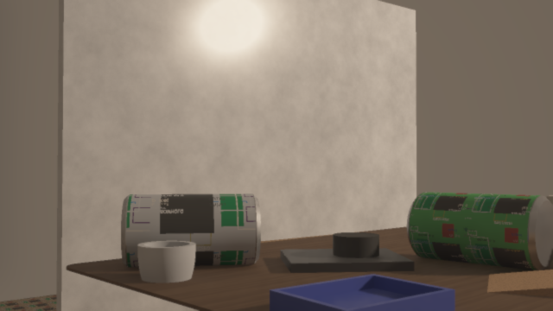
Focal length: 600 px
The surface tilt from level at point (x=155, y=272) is 80 deg.
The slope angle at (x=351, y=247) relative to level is 90 deg.
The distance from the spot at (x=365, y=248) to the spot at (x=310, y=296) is 16 centimetres.
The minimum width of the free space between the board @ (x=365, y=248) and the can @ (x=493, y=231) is 2 centimetres.
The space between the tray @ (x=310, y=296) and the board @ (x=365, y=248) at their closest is 8 centimetres.
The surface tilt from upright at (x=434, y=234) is 9 deg.
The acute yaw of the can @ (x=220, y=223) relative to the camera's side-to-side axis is 9 deg.
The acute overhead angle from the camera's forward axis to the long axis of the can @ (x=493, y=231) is 48 deg.
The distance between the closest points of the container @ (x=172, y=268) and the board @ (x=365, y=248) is 8 centimetres.
